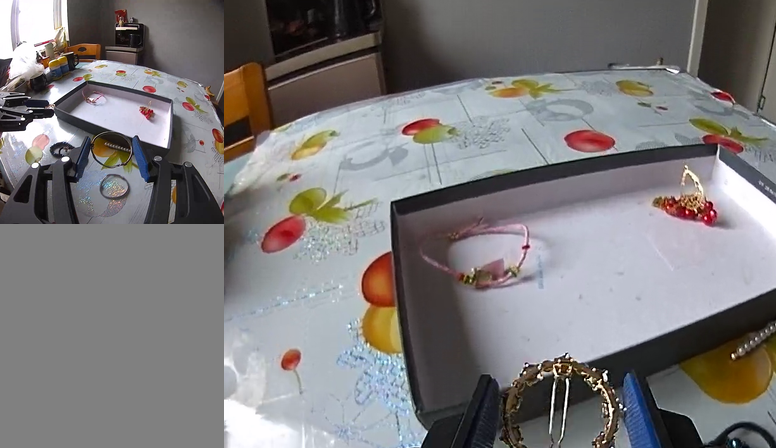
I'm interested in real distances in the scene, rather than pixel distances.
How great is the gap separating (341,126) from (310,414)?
1.475 ft

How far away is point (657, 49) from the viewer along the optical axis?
1.488 metres

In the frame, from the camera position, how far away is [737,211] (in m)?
0.296

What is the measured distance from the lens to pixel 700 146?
0.318m

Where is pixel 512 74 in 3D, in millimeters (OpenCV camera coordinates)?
(31, -585, 1446)

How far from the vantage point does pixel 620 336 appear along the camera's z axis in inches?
8.20

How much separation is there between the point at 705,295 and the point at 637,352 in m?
0.093

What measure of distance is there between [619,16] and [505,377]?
1576 mm

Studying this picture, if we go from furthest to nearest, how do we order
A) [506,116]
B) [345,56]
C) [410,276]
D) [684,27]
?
[684,27], [345,56], [506,116], [410,276]

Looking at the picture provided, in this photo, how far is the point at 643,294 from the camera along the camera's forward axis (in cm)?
23.2

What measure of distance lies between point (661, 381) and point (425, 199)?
7.85 inches

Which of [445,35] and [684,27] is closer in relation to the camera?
[445,35]

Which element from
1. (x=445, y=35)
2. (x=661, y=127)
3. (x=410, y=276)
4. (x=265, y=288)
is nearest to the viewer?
(x=410, y=276)

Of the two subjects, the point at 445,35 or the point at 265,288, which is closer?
the point at 265,288

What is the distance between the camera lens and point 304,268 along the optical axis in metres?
0.294

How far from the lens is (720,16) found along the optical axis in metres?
1.685

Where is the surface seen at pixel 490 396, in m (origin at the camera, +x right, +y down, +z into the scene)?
(-0.004, 0.049, 0.104)

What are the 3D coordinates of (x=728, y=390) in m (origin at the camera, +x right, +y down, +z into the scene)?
(0.124, 0.088, 0.172)

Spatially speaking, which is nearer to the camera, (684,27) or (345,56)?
(345,56)

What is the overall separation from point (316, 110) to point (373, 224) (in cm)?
86.1

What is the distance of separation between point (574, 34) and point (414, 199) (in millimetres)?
1379

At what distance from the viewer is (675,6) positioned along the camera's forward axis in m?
1.375

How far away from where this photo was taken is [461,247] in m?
0.286
